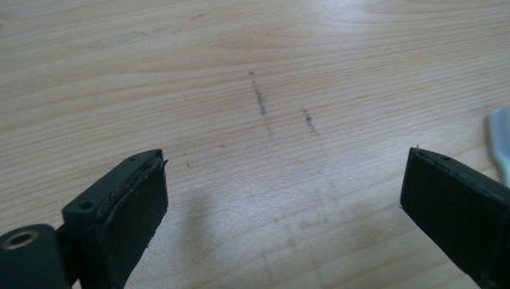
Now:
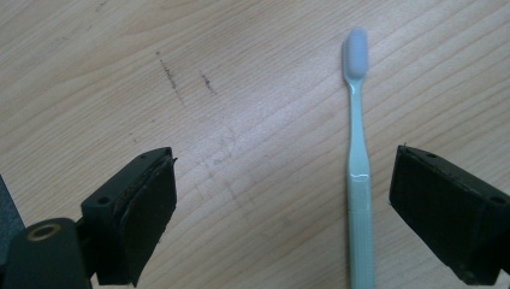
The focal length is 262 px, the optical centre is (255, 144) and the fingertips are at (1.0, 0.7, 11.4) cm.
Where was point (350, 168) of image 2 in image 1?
out of view
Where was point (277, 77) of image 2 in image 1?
[400, 135]
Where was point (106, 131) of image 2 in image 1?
[151, 143]
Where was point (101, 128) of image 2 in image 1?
[146, 136]
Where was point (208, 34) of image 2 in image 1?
[318, 70]
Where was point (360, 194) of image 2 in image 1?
out of view
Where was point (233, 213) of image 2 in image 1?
out of view
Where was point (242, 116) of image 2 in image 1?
[350, 170]
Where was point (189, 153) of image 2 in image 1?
[264, 202]
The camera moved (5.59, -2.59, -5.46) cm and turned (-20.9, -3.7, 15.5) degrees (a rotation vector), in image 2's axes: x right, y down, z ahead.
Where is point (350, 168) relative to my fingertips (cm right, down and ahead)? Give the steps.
Match in image 1: out of view, so can't triangulate
Depth by eye ≈ 15.0 cm
Right of the camera = (x - centre x) × depth / focal length = (350 - 255) × 15.0 / 262 = 5.4 cm
Down from the camera = (y - centre y) × depth / focal length = (168 - 144) × 15.0 / 262 = 1.4 cm
From the fingertips = (right, down, depth) - fingertips = (5.4, 1.4, 15.0) - (1.0, 0.7, 11.4) = (4.4, 0.7, 3.6) cm
Would the fingertips close on that exact spot? no
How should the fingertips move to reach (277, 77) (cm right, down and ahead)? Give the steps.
Match in image 1: (400, 135)
Lens distortion: small
With the camera's turn undone = (400, 135) rotated by (20.9, 3.7, -15.5) degrees = (419, -17)
Disparity in x = 419 - 277 = 142 px
Pixels from centre = 419 - 255 = 164 px
Depth = (focal length × move right - pixels from centre × move ahead) / disparity = (262 × 5.59 - 164 × (-5.46)) / 142 = (1464.58 - (-895.44)) / 142 = 2360.02 / 142 = 16.6 cm
Right of the camera = (x - centre x) × depth / focal length = (277 - 255) × 16.6 / 262 = 1.4 cm
Down from the camera = (y - centre y) × depth / focal length = (77 - 144) × 16.6 / 262 = -4.2 cm
From the fingertips = (right, down, depth) - fingertips = (1.4, -4.2, 16.6) - (1.0, 0.7, 11.4) = (0.4, -4.9, 5.2) cm
Would the fingertips close on that exact spot? no
